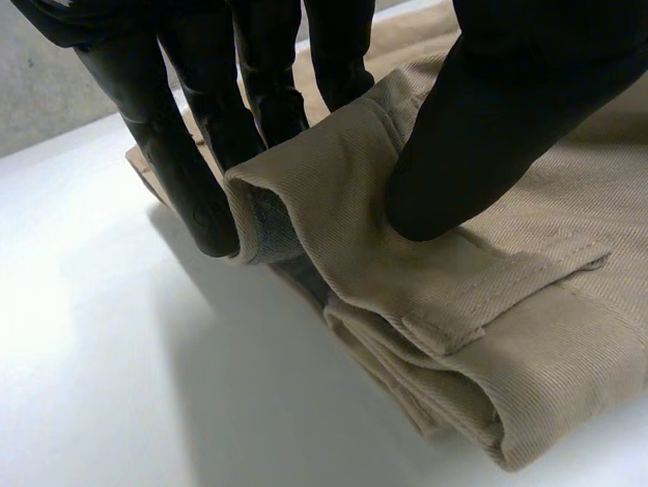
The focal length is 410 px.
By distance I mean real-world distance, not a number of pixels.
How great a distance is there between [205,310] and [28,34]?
0.62 m

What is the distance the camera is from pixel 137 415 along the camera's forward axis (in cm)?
15.0

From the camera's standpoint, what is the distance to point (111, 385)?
164 millimetres

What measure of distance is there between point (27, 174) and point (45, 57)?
24.9 centimetres

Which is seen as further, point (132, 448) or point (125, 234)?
point (125, 234)

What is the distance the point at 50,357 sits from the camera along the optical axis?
18.5 cm

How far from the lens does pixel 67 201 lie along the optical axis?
0.35 meters

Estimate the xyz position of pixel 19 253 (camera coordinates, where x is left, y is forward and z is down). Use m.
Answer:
(0.215, 0.285, 0.007)

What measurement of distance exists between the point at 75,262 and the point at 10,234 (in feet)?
0.39

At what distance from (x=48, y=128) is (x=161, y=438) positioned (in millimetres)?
651

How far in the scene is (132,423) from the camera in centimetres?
14.8

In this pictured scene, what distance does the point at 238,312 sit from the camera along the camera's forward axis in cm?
18.3

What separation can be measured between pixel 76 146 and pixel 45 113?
149 mm

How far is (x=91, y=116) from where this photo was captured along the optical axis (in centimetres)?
64.3

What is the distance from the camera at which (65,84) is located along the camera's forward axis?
611mm

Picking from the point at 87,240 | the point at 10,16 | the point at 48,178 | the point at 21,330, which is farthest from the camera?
the point at 10,16

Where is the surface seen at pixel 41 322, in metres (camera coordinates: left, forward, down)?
(0.146, 0.208, 0.041)

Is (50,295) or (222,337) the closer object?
(222,337)

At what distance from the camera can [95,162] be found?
16.73 inches

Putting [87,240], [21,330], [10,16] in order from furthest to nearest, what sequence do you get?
[10,16] → [87,240] → [21,330]

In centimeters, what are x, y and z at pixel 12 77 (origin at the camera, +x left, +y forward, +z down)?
(44.2, 57.8, -23.6)

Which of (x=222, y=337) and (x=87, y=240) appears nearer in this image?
(x=222, y=337)

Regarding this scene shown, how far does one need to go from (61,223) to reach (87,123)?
412mm
